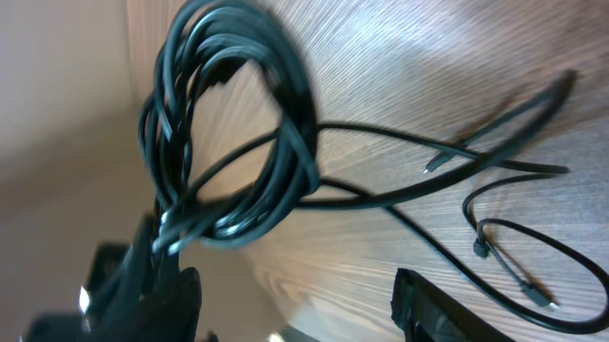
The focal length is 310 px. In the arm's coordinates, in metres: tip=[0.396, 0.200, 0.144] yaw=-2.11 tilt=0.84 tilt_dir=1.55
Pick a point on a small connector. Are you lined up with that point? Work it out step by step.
Small connector: pixel (536, 294)
Spot straight below the gripper: (494, 91)
Gap right in the image ≈ 0.088 m
Gap up in the image ≈ -0.130 m
Image right, in the arm's axes = (cos(yaw), sin(yaw)) = (cos(-2.11), sin(-2.11)) = (-0.513, -0.858)
Image up, in the arm's axes = (-sin(yaw), cos(yaw)) = (0.858, -0.513)
Move = gap right · image right + gap up · image up = 0.088 · (-0.513, -0.858) + (-0.130) · (0.858, -0.513) = (-0.157, -0.009) m
Goal = tip + move = (0.396, 0.200) + (-0.157, -0.009) = (0.239, 0.191) m
Length of the move = √((-0.157)² + (-0.009)²) = 0.157 m
Lined up (within 0.02 m)? 0.157 ≥ 0.02, so no
